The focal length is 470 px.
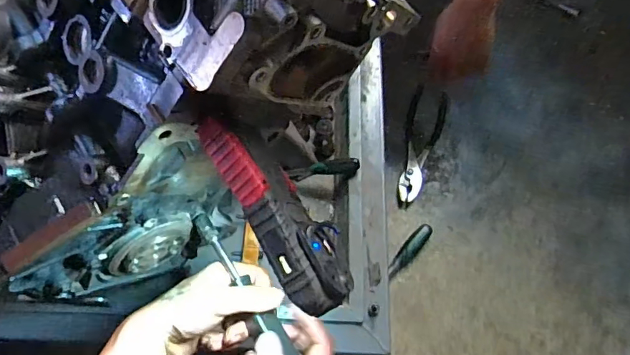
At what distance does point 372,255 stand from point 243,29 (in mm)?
396

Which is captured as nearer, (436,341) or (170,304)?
(170,304)

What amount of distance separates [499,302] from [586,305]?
14.7 cm

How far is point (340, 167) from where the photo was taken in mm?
650

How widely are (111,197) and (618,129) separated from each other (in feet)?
2.896

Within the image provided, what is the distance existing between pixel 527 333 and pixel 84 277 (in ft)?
2.094

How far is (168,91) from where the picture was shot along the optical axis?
0.321 meters

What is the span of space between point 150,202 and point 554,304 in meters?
0.658

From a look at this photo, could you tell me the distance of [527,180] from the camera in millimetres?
835

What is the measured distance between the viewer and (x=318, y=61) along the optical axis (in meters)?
0.372

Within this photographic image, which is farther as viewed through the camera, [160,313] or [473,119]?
[473,119]

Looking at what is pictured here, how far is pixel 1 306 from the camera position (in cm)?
58.4

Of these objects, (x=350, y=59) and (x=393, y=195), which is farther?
(x=393, y=195)

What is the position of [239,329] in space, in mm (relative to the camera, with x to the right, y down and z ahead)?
(-68, 138, 426)

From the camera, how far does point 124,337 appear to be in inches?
15.23

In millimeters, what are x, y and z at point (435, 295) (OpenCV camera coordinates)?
(195, 191, 762)

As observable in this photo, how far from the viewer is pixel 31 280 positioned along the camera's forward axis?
0.394 metres

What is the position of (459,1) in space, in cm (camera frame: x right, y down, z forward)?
(20.2, -24.6, 65.9)

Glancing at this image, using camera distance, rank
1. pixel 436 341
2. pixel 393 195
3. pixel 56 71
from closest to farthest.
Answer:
pixel 56 71
pixel 436 341
pixel 393 195

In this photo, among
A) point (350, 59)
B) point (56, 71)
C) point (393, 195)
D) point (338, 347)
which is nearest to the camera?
point (350, 59)

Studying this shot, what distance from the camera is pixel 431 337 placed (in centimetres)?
73.6

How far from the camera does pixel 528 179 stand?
0.837m

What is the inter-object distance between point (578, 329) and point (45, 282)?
0.745 m
